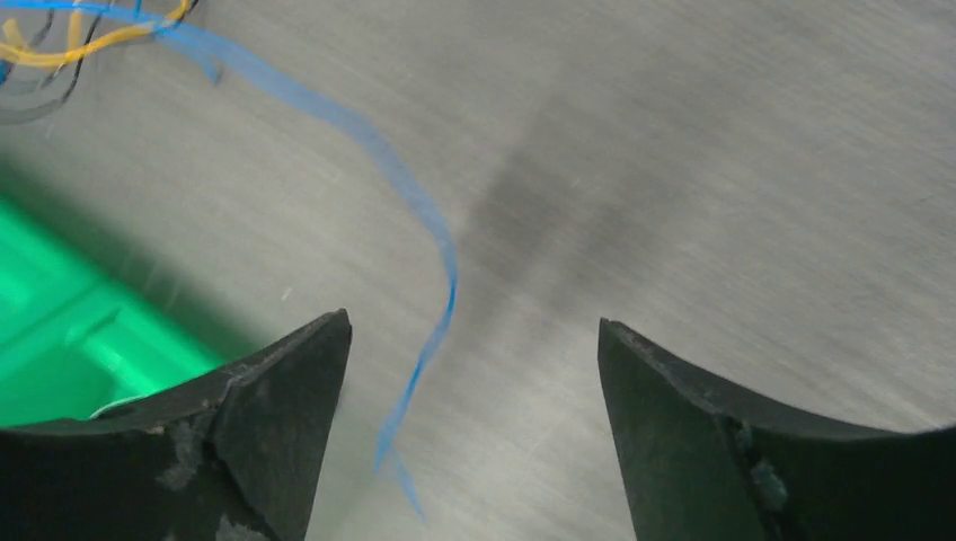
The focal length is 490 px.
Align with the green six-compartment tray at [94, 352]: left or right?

left

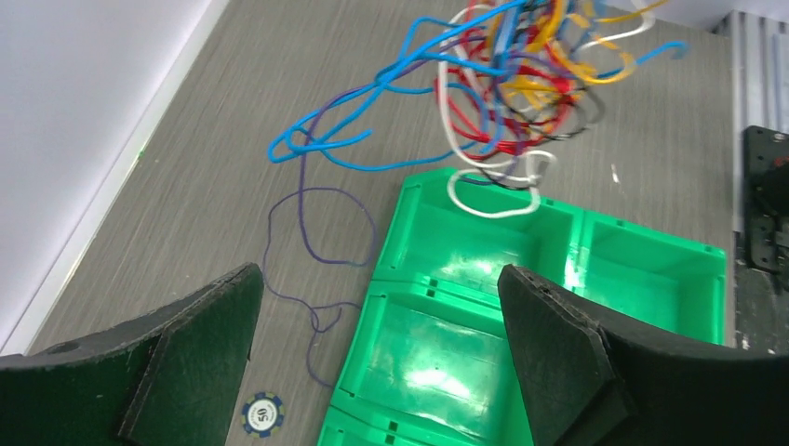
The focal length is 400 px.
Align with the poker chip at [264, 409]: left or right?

left

